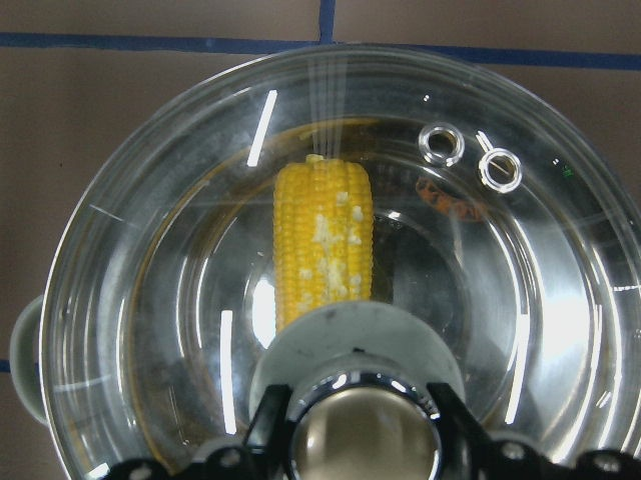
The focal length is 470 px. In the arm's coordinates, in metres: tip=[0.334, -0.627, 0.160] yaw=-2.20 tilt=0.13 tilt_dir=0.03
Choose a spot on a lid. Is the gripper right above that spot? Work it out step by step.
Lid: at (506, 225)
Spot straight below the gripper: (356, 407)
Gap right in the image ≈ 0.077 m
Gap up in the image ≈ 0.062 m
Image right, in the arm's axes = (cos(yaw), sin(yaw)) = (cos(-2.20), sin(-2.20)) = (-0.589, -0.808)
Image up, in the arm's axes = (-sin(yaw), cos(yaw)) = (0.808, -0.589)
Move = gap right × image right + gap up × image up = 0.077 × (-0.589, -0.808) + 0.062 × (0.808, -0.589) = (0.005, -0.099) m
Target = tip + move = (0.334, -0.627) + (0.005, -0.099) = (0.339, -0.726) m
Length of the move = √(0.005² + (-0.099)²) = 0.099 m
Lined up (within 0.02 m)? 0.099 ≥ 0.02, so no
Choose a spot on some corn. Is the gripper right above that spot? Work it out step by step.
Corn: at (324, 215)
Spot straight below the gripper: (356, 407)
Gap right in the image ≈ -0.015 m
Gap up in the image ≈ 0.070 m
Image right, in the arm's axes = (cos(yaw), sin(yaw)) = (cos(-2.20), sin(-2.20)) = (-0.589, -0.808)
Image up, in the arm's axes = (-sin(yaw), cos(yaw)) = (0.808, -0.589)
Move = gap right × image right + gap up × image up = -0.015 × (-0.589, -0.808) + 0.070 × (0.808, -0.589) = (0.065, -0.029) m
Target = tip + move = (0.334, -0.627) + (0.065, -0.029) = (0.399, -0.656) m
Length of the move = √(0.065² + (-0.029)²) = 0.071 m
Lined up (within 0.02 m)? 0.071 ≥ 0.02, so no
